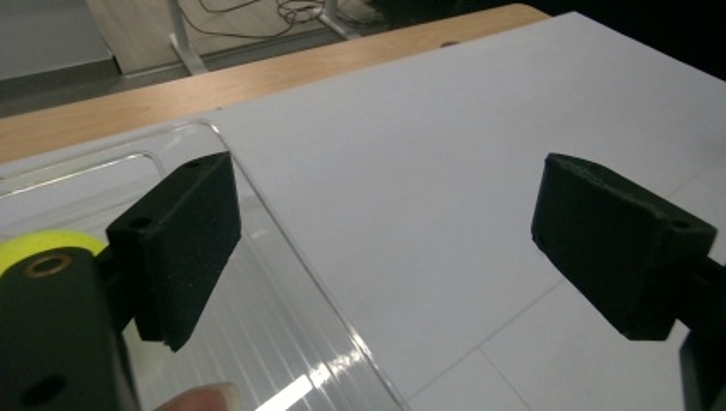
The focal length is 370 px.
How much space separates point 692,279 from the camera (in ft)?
0.217

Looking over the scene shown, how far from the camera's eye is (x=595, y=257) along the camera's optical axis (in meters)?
0.080

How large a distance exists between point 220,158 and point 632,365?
26.4 centimetres

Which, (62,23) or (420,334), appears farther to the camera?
(62,23)

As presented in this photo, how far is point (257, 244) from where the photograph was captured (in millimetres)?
253

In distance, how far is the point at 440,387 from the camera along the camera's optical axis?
0.204 m

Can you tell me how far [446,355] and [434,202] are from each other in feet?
0.395

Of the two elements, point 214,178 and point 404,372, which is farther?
point 404,372

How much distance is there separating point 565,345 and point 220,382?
8.04 inches

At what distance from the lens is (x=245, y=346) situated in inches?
8.21

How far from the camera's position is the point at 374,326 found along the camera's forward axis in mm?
223

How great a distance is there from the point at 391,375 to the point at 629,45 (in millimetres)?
619

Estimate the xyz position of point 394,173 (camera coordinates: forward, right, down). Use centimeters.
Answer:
(31.3, 2.7, -2.7)

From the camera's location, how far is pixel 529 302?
0.807 ft

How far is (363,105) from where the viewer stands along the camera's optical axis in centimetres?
37.5

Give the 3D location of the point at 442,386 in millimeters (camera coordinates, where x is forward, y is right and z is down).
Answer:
(204, 44, 100)

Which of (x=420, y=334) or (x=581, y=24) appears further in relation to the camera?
(x=581, y=24)
